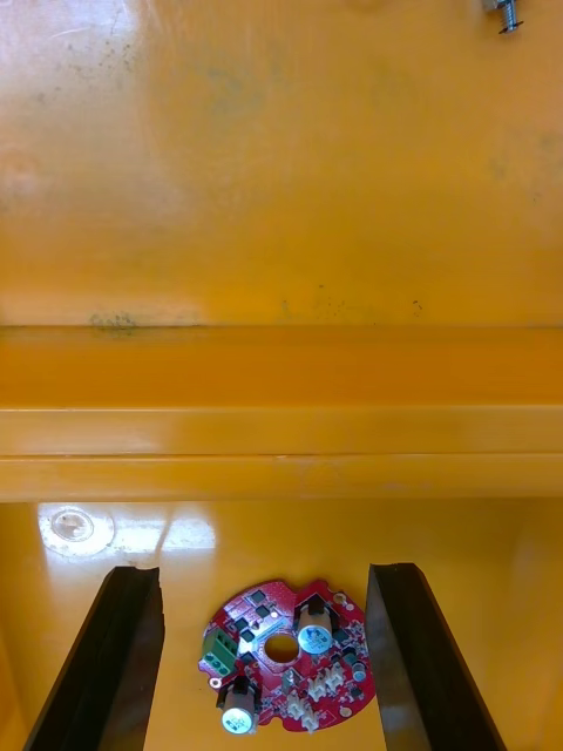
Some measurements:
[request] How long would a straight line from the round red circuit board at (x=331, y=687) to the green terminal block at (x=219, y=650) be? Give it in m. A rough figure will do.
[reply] The green terminal block at (x=219, y=650) lies at a distance from the round red circuit board at (x=331, y=687) of about 0.06m.
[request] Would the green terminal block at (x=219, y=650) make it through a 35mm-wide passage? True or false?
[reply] true
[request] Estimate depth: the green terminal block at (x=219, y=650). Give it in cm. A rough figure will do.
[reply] In camera coordinates, the green terminal block at (x=219, y=650) has a depth of 22cm.
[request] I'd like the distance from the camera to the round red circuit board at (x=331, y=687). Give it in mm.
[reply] The round red circuit board at (x=331, y=687) has a depth from the camera of 227mm.
